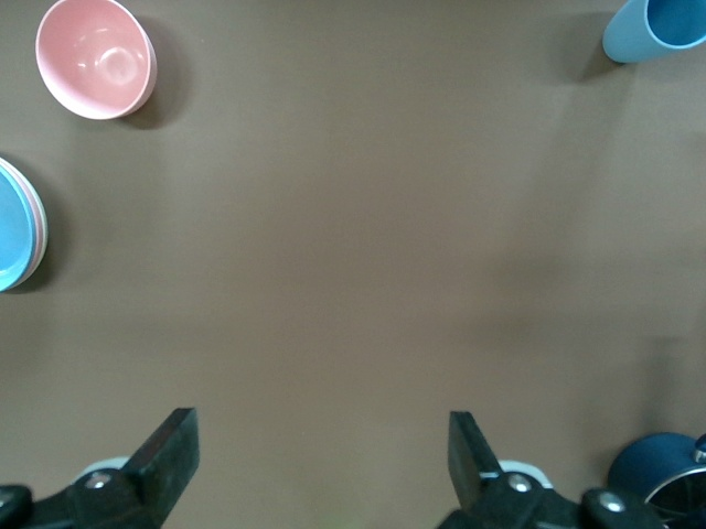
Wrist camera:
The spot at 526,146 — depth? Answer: 53.7cm.
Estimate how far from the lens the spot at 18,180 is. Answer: 54.5cm.
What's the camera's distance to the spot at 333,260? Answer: 58.2cm.
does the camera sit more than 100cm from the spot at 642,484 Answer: No.
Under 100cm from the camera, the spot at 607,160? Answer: Yes.
